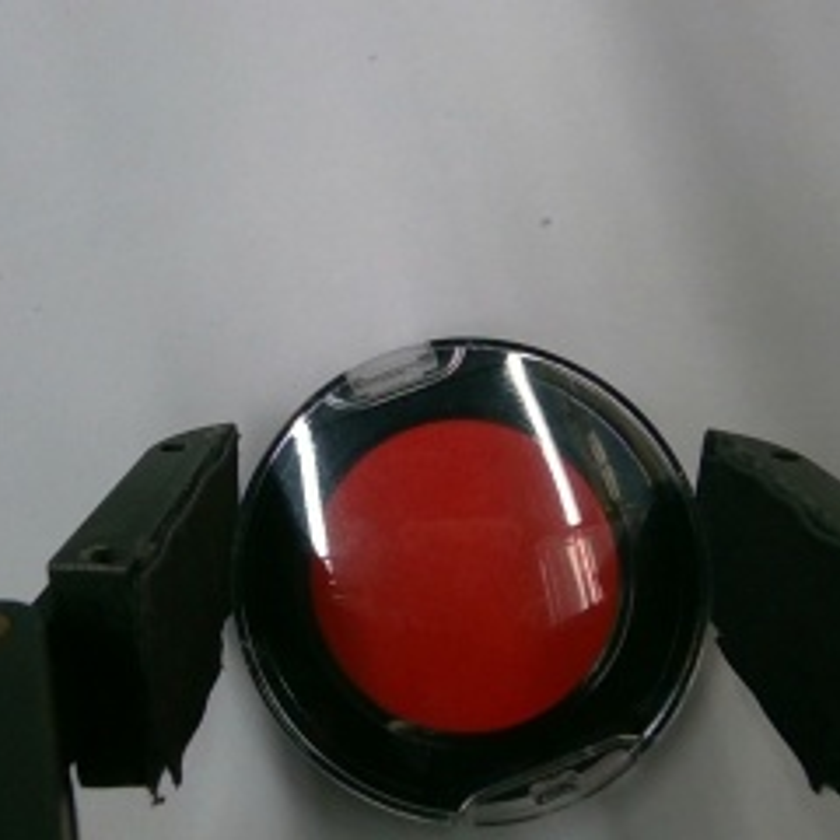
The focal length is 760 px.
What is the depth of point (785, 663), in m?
0.076
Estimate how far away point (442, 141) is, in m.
0.124
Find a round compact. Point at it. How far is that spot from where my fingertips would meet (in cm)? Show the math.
Where the fingertips would meet: pixel (450, 464), depth ≈ 11.2 cm
Round compact: pixel (470, 568), depth ≈ 8.3 cm
Ahead = object depth - fingertip depth = 8.3 - 11.2 = -2.9 cm
Right of the fingertips ≈ 0.0 cm
Down from the fingertips ≈ 1.0 cm
Straight-line distance = √(ahead² + right² + down²) = √((-2.9)² + 0.0² + 1.0²) = 3.1 cm
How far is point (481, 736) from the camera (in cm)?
8.3
